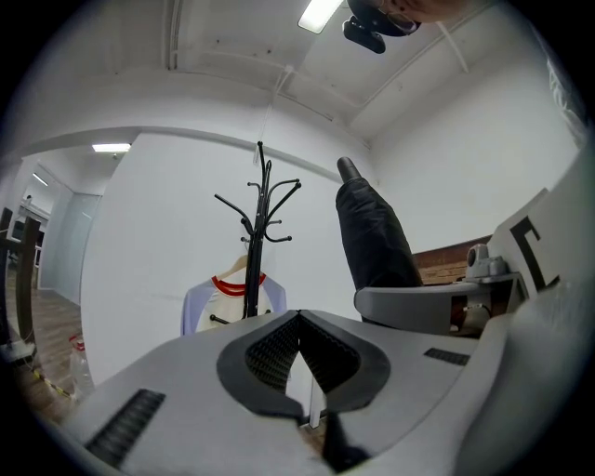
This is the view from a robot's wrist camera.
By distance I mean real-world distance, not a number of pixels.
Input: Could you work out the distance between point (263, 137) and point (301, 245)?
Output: ~99.9 cm.
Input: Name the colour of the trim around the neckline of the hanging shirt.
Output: Red
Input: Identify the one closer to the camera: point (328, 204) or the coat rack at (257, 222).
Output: The coat rack at (257, 222).
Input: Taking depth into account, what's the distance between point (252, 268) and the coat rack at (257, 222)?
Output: ~17.9 cm.
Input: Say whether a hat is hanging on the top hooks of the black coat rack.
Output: No, there is no hat on the coat rack's top hooks.
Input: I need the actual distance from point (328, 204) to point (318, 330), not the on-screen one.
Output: ~122.7 cm.
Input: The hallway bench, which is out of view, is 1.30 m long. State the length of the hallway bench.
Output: The hallway bench is 1.30 m long.
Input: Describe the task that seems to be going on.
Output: The gripper seems to be handling a folded black umbrella near a coat rack.
